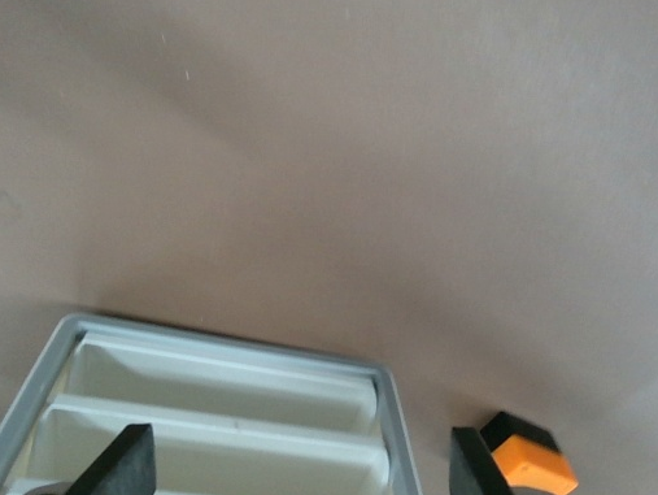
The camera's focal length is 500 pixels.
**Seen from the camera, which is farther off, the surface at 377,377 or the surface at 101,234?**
The surface at 377,377

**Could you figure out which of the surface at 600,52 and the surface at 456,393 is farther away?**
The surface at 456,393

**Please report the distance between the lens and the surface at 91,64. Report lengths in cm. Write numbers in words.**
Thirty-three centimetres

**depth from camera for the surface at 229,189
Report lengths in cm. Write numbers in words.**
Thirty-seven centimetres

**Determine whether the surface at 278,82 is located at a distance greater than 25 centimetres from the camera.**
Yes

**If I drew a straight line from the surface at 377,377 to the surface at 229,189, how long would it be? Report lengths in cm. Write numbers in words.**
Twenty-two centimetres

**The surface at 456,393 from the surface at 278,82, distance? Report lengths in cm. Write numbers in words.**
Thirty-three centimetres

